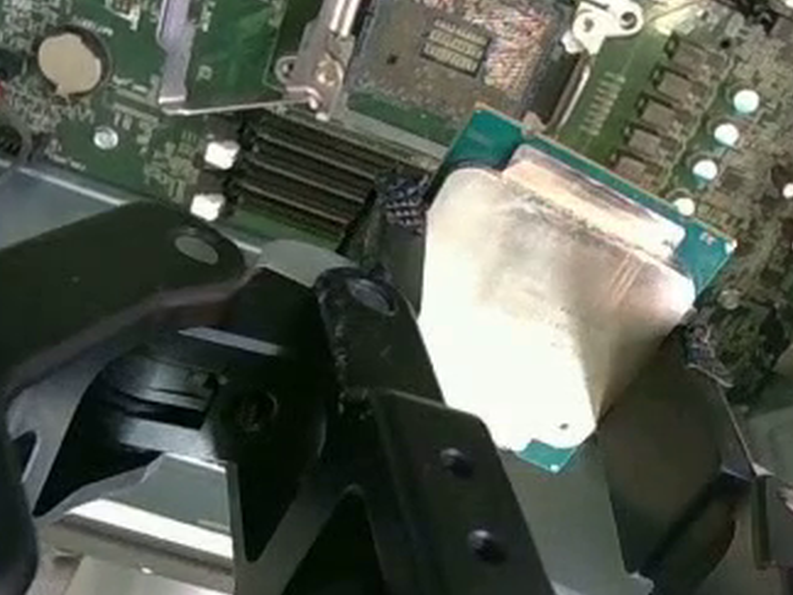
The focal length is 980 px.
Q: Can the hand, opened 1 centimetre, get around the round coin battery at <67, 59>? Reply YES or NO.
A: NO
